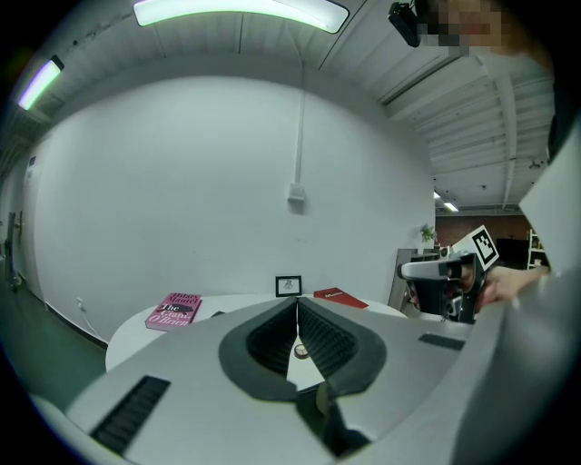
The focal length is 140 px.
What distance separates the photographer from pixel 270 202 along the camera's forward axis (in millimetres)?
727

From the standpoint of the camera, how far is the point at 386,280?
1.025m

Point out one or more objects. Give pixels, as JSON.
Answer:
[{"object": "round compact", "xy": [300, 350]}]

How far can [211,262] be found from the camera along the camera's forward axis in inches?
25.45

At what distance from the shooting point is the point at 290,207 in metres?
0.760

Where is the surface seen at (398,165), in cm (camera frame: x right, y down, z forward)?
(101.2, -63.5, 104.2)

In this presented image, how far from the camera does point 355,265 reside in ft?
2.976

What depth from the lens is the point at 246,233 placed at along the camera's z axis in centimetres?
69.6

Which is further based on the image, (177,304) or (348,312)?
(177,304)

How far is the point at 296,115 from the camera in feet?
2.447

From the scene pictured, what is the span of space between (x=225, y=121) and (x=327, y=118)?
692mm

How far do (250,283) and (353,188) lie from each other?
0.898 meters

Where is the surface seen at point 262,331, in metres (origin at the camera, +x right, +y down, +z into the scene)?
(-0.016, 0.053, 0.063)

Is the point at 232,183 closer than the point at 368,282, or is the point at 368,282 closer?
the point at 232,183

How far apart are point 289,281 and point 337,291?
0.950 ft

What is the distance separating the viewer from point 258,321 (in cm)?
6.8

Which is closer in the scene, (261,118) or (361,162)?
(261,118)

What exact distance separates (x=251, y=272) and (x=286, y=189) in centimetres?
49.6
